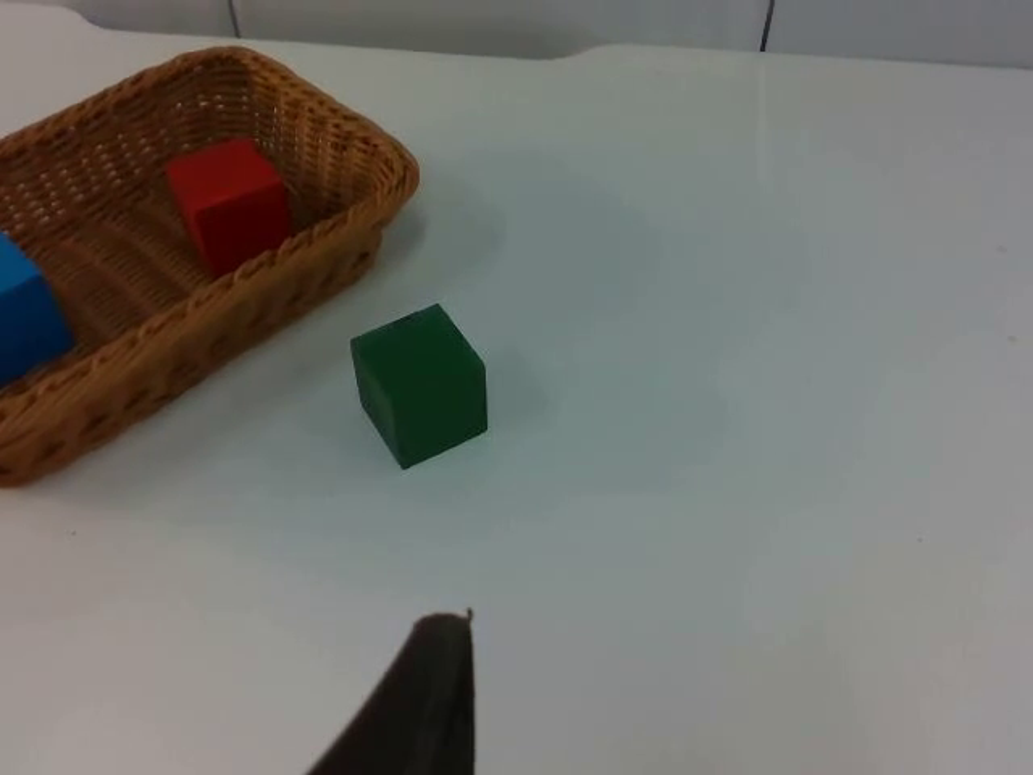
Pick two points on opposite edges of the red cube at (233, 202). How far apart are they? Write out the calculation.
Actual size ~ 5.5 cm
Edges: (185, 223), (282, 181)
Size in the image = sqrt((282 - 185)**2 + (223 - 181)**2) = 106 px
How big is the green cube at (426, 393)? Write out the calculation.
Actual size ~ 6.6 cm
Edges: (395, 321), (449, 447)
Size in the image = sqrt((449 - 395)**2 + (447 - 321)**2) = 137 px
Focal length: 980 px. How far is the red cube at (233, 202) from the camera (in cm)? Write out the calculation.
Distance from the camera = focal length * actual size / size in the image = 980 * 5.5 / 106 = 50.8 cm
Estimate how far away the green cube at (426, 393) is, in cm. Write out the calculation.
Distance from the camera = focal length * actual size / size in the image = 980 * 6.6 / 137 = 47.2 cm
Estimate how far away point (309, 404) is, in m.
0.503
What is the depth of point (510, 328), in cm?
53.7
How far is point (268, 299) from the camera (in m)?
0.501
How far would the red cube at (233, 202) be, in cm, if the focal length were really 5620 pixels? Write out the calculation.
Distance from the camera = focal length * actual size / size in the image = 5620 * 5.5 / 106 = 291.6 cm
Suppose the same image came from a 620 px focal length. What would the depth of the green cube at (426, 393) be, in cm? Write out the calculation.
Distance from the camera = focal length * actual size / size in the image = 620 * 6.6 / 137 = 29.9 cm
